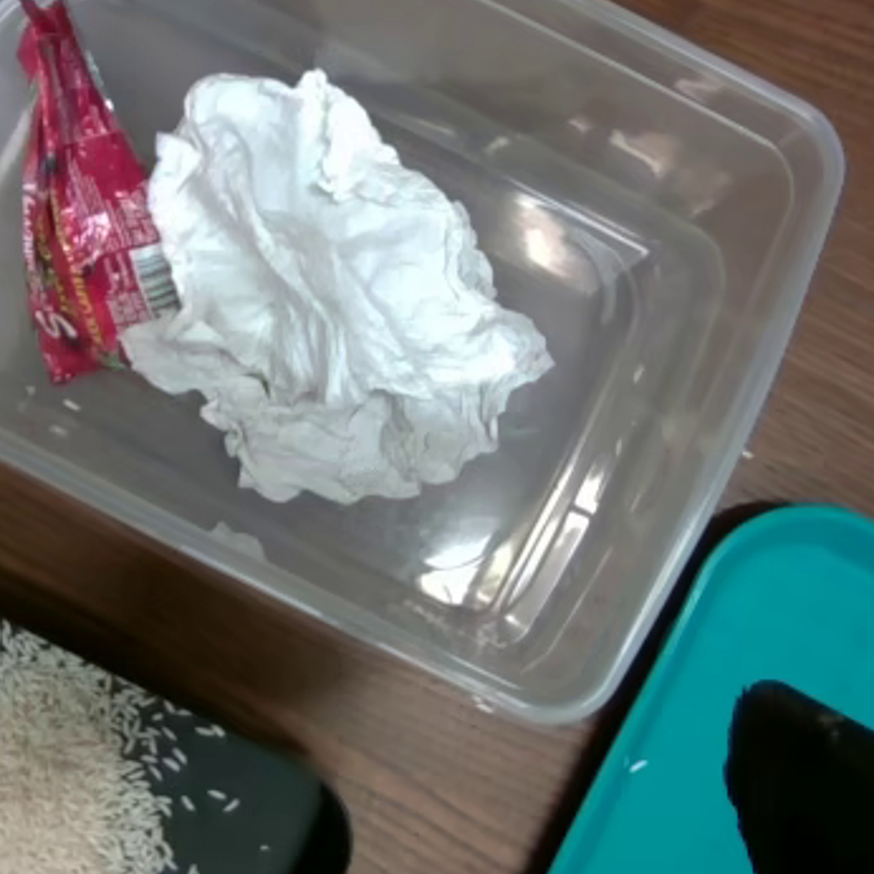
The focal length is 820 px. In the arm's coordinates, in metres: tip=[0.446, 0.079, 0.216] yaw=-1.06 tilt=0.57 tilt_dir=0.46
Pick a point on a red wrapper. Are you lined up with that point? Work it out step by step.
Red wrapper: pixel (94, 258)
Where the gripper would land: (317, 581)
Error right in the picture ≈ -0.082 m
Error up in the picture ≈ 0.116 m
Picture right, in the arm's axes = (cos(yaw), sin(yaw)) = (cos(-1.06), sin(-1.06)) = (0.489, -0.872)
Picture up, in the arm's axes = (-sin(yaw), cos(yaw)) = (0.872, 0.489)
Move = error right · picture right + error up · picture up = -0.082 · (0.489, -0.872) + 0.116 · (0.872, 0.489) = (0.061, 0.128) m
Target = tip + move = (0.446, 0.079) + (0.061, 0.128) = (0.507, 0.207) m
Length of the move = √(0.061² + 0.128²) = 0.142 m
Lined up (within 0.02 m)? 0.142 ≥ 0.02, so no
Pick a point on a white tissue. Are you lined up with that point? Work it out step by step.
White tissue: pixel (342, 337)
Where the gripper would land: (317, 581)
Error right in the picture ≈ 0.007 m
Error up in the picture ≈ 0.087 m
Picture right, in the arm's axes = (cos(yaw), sin(yaw)) = (cos(-1.06), sin(-1.06)) = (0.489, -0.872)
Picture up, in the arm's axes = (-sin(yaw), cos(yaw)) = (0.872, 0.489)
Move = error right · picture right + error up · picture up = 0.007 · (0.489, -0.872) + 0.087 · (0.872, 0.489) = (0.079, 0.036) m
Target = tip + move = (0.446, 0.079) + (0.079, 0.036) = (0.525, 0.115) m
Length of the move = √(0.079² + 0.036²) = 0.087 m
Lined up (within 0.02 m)? 0.087 ≥ 0.02, so no
